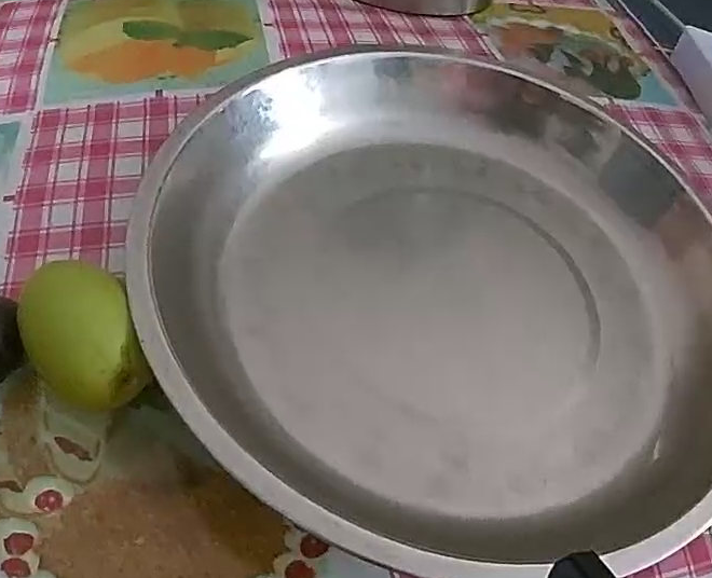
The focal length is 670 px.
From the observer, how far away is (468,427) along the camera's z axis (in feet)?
0.70

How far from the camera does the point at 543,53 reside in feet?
1.22

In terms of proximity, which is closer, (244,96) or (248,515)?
(248,515)

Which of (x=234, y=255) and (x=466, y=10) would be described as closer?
(x=234, y=255)

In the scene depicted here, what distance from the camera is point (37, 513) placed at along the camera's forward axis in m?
0.17

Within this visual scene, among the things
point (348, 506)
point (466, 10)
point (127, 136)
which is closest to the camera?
point (348, 506)

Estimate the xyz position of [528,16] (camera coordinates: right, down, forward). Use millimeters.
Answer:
(119, -183, 408)

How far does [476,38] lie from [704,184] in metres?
0.15

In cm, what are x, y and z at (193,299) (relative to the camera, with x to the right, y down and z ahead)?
(-5.3, 0.3, 21.2)

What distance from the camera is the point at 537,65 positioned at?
36.0 cm

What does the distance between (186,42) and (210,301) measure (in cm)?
17.7

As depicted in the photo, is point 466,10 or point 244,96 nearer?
point 244,96

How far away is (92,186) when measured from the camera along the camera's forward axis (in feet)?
0.84

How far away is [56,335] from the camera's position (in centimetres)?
17.7

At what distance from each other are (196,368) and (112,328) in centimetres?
2.7

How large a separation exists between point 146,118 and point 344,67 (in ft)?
0.31

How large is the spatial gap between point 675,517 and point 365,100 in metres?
0.21

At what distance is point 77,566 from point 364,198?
6.97 inches

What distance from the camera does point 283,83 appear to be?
0.872ft

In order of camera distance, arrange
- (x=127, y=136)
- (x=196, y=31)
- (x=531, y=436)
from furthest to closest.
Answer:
1. (x=196, y=31)
2. (x=127, y=136)
3. (x=531, y=436)

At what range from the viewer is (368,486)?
0.635 feet

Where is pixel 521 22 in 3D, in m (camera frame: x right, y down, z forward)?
(0.111, -0.175, 0.400)

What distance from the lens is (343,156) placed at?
0.28 m
